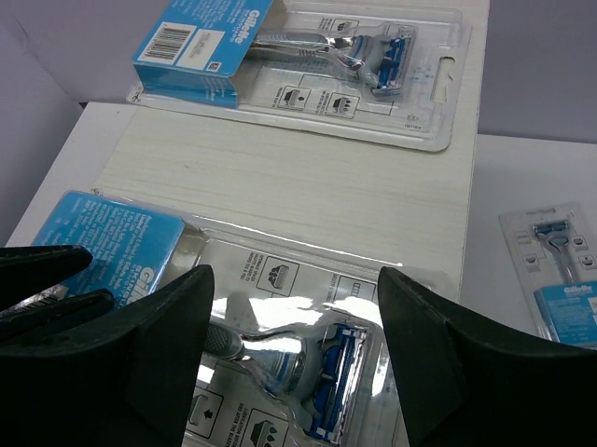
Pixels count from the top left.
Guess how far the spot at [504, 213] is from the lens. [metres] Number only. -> 0.520
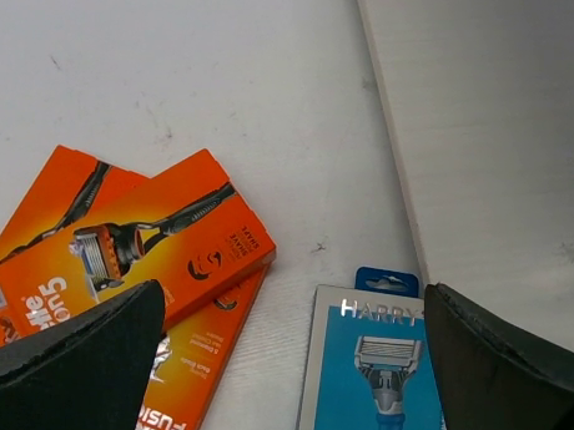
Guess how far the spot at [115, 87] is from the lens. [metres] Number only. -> 0.462
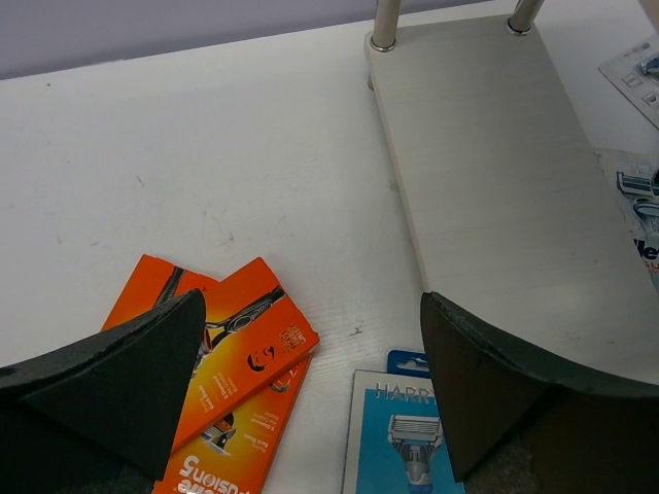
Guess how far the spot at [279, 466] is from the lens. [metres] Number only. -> 0.367
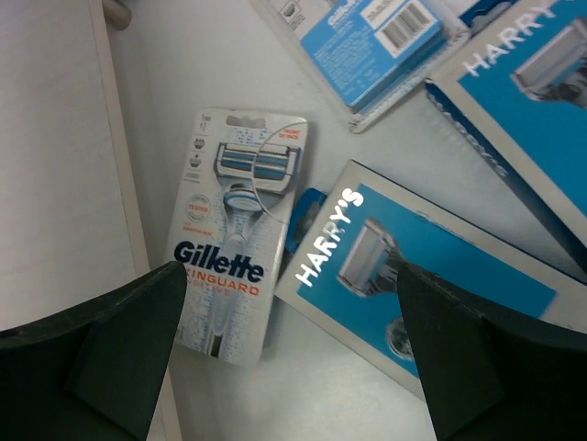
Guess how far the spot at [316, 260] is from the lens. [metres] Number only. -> 0.253
